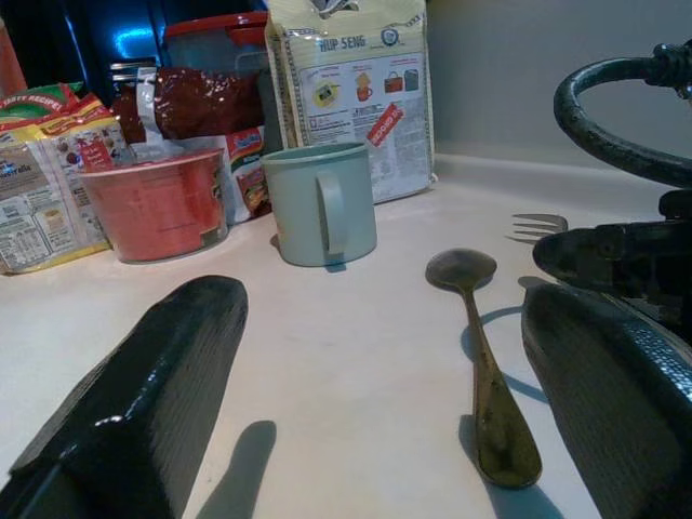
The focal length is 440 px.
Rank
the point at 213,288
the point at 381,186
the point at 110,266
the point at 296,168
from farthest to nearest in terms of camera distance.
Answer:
the point at 381,186, the point at 110,266, the point at 296,168, the point at 213,288

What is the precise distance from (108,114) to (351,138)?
245 mm

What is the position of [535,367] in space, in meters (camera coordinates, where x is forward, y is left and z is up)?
(0.098, -0.042, -0.024)

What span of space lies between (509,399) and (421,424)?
33 millimetres

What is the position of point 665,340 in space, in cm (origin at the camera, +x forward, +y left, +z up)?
(6.8, -4.9, -1.2)

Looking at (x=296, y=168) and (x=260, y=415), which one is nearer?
(x=260, y=415)

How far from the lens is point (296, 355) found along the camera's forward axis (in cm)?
21.3

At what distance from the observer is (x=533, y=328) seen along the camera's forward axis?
96mm

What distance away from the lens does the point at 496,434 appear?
14.3cm

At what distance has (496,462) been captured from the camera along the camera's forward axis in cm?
13.5

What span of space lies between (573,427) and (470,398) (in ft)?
0.29

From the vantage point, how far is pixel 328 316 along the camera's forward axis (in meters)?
0.25

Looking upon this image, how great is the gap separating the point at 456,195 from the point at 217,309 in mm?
409

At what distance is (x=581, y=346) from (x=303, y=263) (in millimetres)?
261

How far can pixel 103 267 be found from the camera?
0.39 metres

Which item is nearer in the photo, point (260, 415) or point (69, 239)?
point (260, 415)

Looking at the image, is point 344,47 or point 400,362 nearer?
point 400,362

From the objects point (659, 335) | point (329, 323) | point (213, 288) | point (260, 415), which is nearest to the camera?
point (659, 335)

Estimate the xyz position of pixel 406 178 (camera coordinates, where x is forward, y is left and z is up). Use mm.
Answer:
(470, -61, 88)

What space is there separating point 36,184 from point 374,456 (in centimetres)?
41.0

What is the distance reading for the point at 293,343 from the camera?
0.736 feet

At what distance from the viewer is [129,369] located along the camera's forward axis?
2.51 inches

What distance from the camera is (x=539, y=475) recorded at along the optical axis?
129 mm
